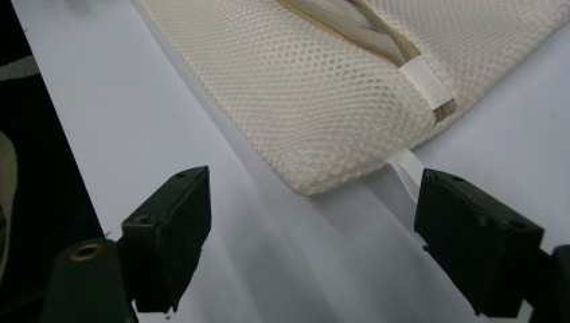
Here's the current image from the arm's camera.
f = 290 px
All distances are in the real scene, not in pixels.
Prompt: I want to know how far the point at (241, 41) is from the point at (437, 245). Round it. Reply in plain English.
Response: It comes to 17 cm.

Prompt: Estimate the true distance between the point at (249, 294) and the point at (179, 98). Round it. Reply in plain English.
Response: I get 13 cm.

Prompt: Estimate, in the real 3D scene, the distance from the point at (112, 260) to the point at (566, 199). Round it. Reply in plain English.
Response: Straight line: 19 cm.

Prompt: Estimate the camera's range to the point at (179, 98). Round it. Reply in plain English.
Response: Close to 19 cm.

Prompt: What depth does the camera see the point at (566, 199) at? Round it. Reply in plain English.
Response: I'd estimate 14 cm.

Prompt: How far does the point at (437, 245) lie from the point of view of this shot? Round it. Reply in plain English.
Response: Maybe 9 cm.

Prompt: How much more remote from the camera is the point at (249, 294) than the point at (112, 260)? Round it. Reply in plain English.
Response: 8 cm, approximately.

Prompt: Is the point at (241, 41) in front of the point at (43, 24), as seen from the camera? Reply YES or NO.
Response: YES

